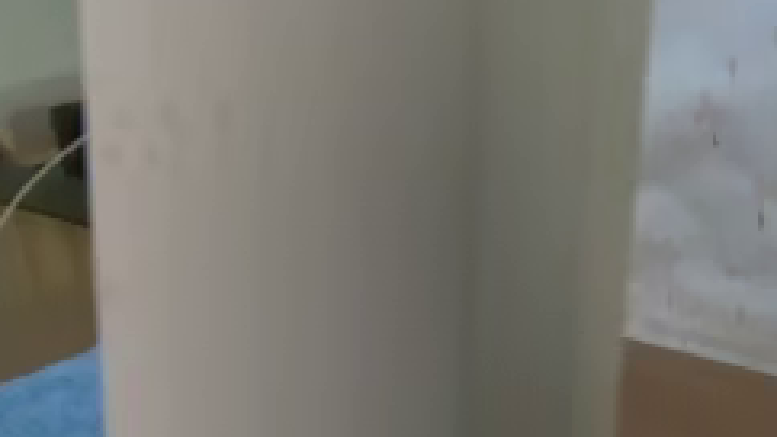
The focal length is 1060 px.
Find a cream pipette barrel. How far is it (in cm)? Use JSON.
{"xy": [370, 319], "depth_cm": 4.7}
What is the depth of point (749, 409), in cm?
51.6
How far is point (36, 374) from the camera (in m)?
0.70
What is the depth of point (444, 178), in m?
0.05
